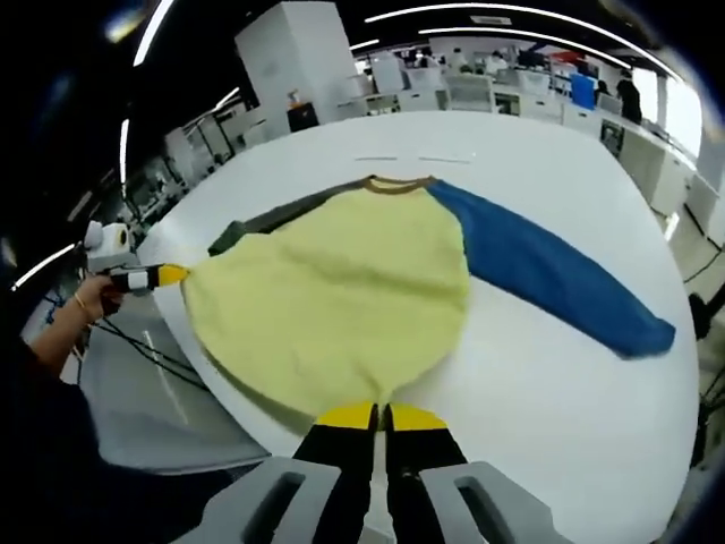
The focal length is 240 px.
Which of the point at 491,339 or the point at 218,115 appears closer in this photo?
the point at 491,339

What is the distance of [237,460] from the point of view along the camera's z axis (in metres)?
0.16

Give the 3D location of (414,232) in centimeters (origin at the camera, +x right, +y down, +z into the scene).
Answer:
(5.1, -7.5, 30.4)

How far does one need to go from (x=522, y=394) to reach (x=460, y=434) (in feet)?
0.20

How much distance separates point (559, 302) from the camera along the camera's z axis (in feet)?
0.65

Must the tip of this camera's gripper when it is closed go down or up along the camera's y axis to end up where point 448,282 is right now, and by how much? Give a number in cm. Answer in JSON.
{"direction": "up", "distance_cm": 6.3}

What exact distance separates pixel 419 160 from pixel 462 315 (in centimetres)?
39.7

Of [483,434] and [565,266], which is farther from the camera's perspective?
[565,266]

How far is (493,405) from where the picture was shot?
0.539 feet

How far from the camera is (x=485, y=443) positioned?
146 mm

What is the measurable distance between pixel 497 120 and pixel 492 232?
67.1cm

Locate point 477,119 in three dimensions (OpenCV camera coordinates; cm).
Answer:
(35.8, -60.0, 62.8)

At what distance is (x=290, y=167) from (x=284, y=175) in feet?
0.21

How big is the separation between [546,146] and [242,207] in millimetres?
844

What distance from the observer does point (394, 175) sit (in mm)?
442

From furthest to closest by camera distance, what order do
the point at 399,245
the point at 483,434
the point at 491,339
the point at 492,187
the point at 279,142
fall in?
1. the point at 279,142
2. the point at 492,187
3. the point at 399,245
4. the point at 491,339
5. the point at 483,434

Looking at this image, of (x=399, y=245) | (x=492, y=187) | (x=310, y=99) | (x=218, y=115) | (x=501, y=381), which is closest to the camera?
(x=501, y=381)

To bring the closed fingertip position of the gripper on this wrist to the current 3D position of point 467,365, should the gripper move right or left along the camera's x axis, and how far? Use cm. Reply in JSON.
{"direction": "right", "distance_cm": 6.9}

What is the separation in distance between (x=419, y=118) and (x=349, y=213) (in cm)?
67.7

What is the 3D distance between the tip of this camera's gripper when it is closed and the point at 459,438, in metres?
0.09

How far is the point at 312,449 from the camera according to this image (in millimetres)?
68

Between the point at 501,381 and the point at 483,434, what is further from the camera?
the point at 501,381

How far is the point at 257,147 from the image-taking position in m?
1.34

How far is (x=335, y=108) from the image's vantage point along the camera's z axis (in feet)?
7.51

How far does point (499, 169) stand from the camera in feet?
1.25

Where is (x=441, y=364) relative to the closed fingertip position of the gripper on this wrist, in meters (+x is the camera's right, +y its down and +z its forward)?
(0.047, 0.009, 0.071)

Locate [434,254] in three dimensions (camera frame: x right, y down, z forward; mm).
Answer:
(67, -41, 264)
